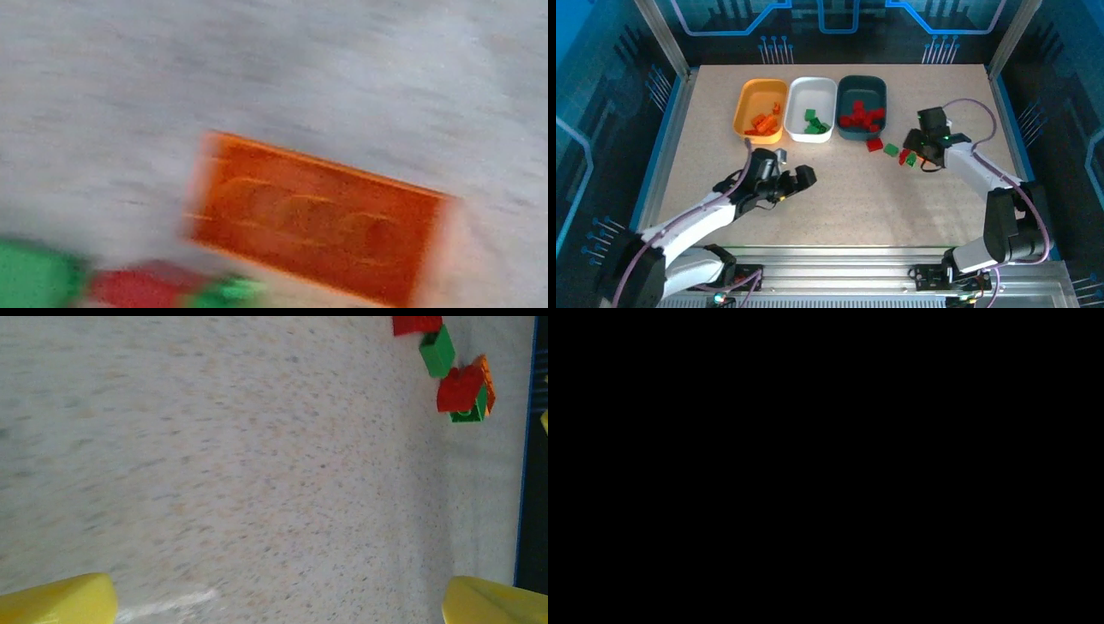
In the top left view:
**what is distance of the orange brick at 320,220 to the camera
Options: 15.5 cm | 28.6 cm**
15.5 cm

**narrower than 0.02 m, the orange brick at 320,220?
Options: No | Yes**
No

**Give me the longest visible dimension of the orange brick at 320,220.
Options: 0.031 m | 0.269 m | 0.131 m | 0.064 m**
0.064 m

